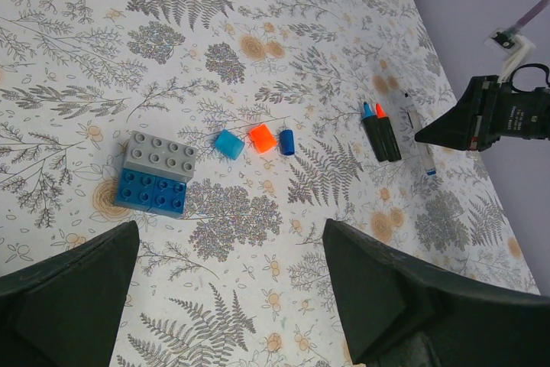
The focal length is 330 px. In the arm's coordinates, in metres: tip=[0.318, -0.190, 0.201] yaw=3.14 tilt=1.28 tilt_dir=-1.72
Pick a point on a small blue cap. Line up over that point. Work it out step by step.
Small blue cap: at (286, 137)
Spot straight below the gripper: (140, 272)
Offset right in the picture ≈ 0.165 m
Offset up in the picture ≈ 0.177 m
Picture right, in the arm's axes = (cos(yaw), sin(yaw)) = (cos(3.14), sin(3.14)) = (-1.000, 0.002)
Picture up, in the arm's axes = (-sin(yaw), cos(yaw)) = (-0.002, -1.000)
Move = offset right × picture right + offset up × picture up = 0.165 × (-1.000, 0.002) + 0.177 × (-0.002, -1.000) = (-0.165, -0.177) m
New position = tip + move = (0.318, -0.190) + (-0.165, -0.177) = (0.153, -0.367) m
Length of the move = √((-0.165)² + (-0.177)²) = 0.242 m
Lined up before the move (within 0.02 m)? 0.242 ≥ 0.02, so no
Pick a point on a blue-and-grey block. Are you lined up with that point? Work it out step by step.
Blue-and-grey block: at (163, 158)
Spot straight below the gripper: (140, 272)
Offset right in the picture ≈ 0.002 m
Offset up in the picture ≈ 0.099 m
Picture right, in the arm's axes = (cos(yaw), sin(yaw)) = (cos(3.14), sin(3.14)) = (-1.000, 0.002)
Picture up, in the arm's axes = (-sin(yaw), cos(yaw)) = (-0.002, -1.000)
Move = offset right × picture right + offset up × picture up = 0.002 × (-1.000, 0.002) + 0.099 × (-0.002, -1.000) = (-0.002, -0.099) m
New position = tip + move = (0.318, -0.190) + (-0.002, -0.099) = (0.316, -0.289) m
Length of the move = √((-0.002)² + (-0.099)²) = 0.099 m
Lined up (within 0.02 m)? 0.099 ≥ 0.02, so no
